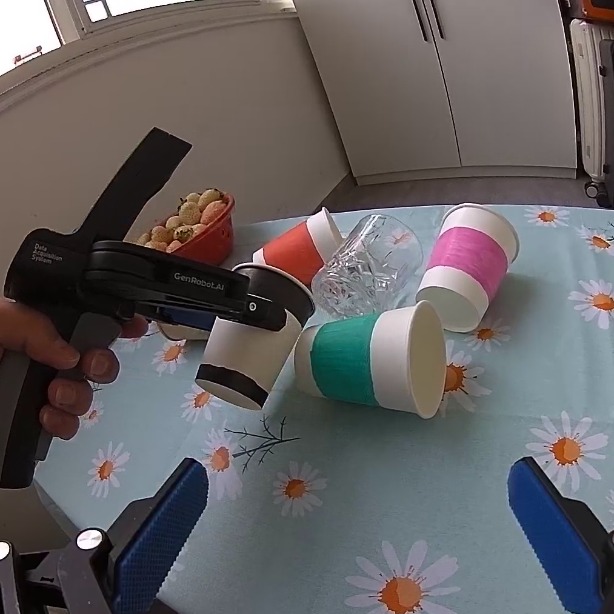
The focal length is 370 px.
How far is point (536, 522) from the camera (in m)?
0.088
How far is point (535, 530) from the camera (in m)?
0.088
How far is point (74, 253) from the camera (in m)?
0.132
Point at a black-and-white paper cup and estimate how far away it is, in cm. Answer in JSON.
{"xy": [243, 360], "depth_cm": 24.2}
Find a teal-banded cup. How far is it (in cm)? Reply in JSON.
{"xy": [388, 360], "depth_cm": 21.6}
